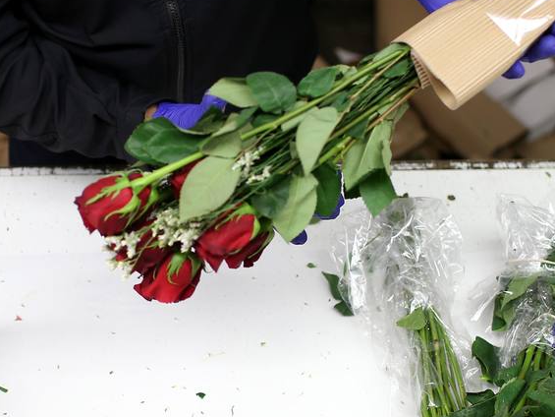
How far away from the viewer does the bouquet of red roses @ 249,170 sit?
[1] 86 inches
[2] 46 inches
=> 2
